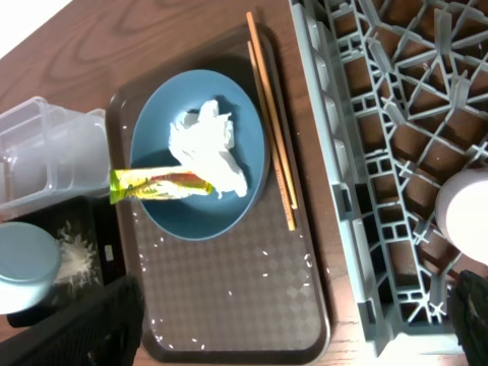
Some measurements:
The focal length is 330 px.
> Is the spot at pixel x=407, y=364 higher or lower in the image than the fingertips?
In the image, the spot at pixel x=407, y=364 appears lower than the fingertips.
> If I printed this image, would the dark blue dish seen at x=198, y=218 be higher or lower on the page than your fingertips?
The dark blue dish seen at x=198, y=218 is higher in the image.
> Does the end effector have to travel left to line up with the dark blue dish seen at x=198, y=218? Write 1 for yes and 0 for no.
1
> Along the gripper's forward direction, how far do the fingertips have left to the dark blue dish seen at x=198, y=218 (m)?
Still 0.30 metres.
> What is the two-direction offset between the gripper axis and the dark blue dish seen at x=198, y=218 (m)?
Shift 0.12 metres left and 0.15 metres down.
